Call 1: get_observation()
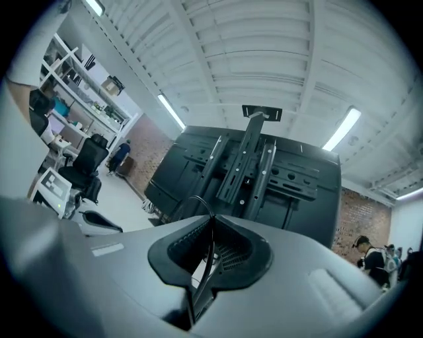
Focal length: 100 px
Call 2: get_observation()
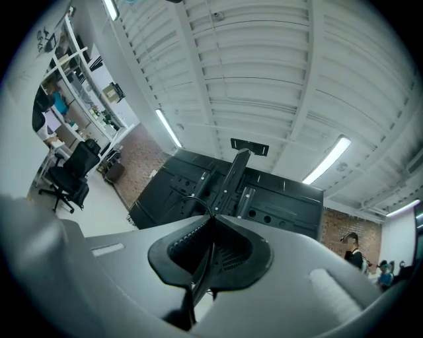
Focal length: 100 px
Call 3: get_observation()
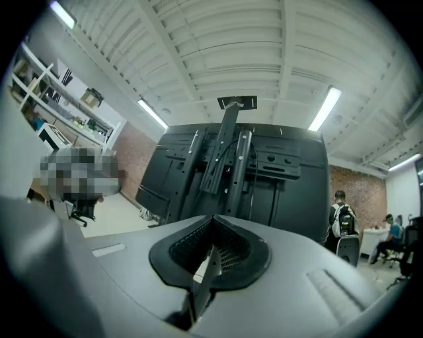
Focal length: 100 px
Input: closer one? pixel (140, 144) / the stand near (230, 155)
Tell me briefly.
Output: The stand near (230, 155) is closer.
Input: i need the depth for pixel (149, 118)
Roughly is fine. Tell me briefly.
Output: Somewhere near 9 feet.
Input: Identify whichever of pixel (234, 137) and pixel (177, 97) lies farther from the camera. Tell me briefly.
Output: Pixel (177, 97) is deeper.
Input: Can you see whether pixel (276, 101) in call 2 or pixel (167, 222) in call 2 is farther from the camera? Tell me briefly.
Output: It's pixel (276, 101) in call 2.
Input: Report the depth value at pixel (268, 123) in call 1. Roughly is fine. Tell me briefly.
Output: About 6 feet from the camera.
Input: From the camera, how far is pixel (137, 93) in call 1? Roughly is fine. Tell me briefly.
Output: Pixel (137, 93) in call 1 sits about 6 feet away.
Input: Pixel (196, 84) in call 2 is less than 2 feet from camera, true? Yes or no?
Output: no
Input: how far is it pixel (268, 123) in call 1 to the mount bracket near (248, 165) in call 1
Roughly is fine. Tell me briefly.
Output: Looks like 6 feet.
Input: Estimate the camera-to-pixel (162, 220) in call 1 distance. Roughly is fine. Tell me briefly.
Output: 7 feet from the camera.
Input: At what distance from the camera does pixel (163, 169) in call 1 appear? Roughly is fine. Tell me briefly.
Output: Its depth is about 2 feet.
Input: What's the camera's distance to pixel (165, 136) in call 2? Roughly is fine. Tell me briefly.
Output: That's 11 feet.
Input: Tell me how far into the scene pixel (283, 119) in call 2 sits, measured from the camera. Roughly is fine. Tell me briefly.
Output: Around 4 feet.
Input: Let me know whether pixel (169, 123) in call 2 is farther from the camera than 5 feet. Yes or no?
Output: yes
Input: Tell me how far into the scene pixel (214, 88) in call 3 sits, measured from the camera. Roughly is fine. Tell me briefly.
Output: Pixel (214, 88) in call 3 sits about 5 feet away.
